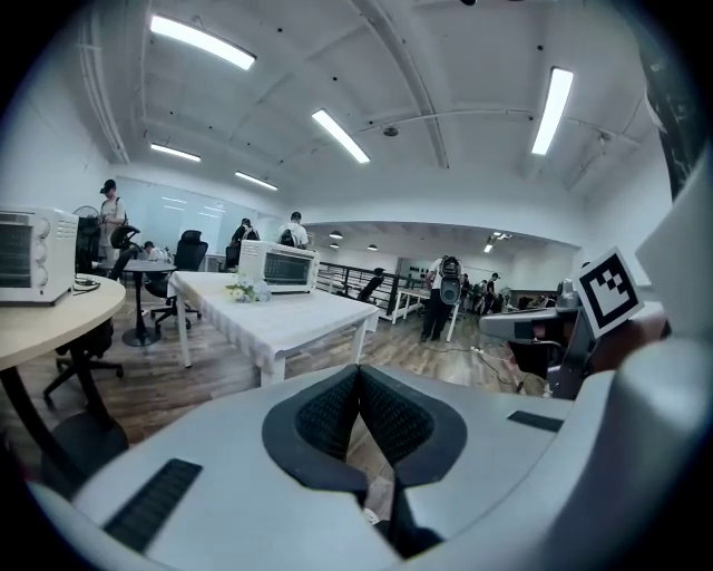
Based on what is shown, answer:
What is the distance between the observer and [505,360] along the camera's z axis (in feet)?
7.805

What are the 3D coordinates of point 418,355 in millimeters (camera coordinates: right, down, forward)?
(888, 1094, 2350)

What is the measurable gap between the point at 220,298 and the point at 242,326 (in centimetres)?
34.6

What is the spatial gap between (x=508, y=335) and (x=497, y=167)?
14.763 ft

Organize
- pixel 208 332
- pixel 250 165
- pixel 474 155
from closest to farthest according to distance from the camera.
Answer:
pixel 208 332 → pixel 474 155 → pixel 250 165

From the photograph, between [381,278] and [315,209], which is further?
[315,209]

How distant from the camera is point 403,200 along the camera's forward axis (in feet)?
12.497

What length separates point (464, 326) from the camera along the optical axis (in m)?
4.517

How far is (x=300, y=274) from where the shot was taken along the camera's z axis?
1.103m

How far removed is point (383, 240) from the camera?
242.12 inches

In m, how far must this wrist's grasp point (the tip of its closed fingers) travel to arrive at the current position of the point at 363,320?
1.022

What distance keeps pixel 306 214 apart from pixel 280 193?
1.486m

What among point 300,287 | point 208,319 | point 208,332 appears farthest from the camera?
point 208,332

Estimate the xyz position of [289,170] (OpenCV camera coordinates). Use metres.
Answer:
(-2.379, -3.821, 4.838)

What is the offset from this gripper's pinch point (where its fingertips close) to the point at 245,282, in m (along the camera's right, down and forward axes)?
(-0.539, -0.054, 0.590)

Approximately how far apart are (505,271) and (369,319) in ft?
20.781

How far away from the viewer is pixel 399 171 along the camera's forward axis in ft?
12.351

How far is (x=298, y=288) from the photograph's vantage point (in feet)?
3.566

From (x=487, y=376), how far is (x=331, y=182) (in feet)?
20.137

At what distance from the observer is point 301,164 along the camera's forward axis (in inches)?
175.96

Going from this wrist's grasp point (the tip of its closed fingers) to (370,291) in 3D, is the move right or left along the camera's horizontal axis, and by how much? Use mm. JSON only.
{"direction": "right", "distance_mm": 215}

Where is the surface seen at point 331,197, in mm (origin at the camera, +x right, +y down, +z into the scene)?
(-883, -2680, 4946)

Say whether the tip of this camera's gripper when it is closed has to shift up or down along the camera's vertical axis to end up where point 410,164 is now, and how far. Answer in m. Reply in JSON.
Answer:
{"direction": "up", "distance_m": 3.014}

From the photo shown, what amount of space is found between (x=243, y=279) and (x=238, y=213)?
226.12 inches

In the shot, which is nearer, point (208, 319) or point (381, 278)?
point (208, 319)

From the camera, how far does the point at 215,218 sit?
4.090 meters

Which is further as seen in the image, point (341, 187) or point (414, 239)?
point (414, 239)
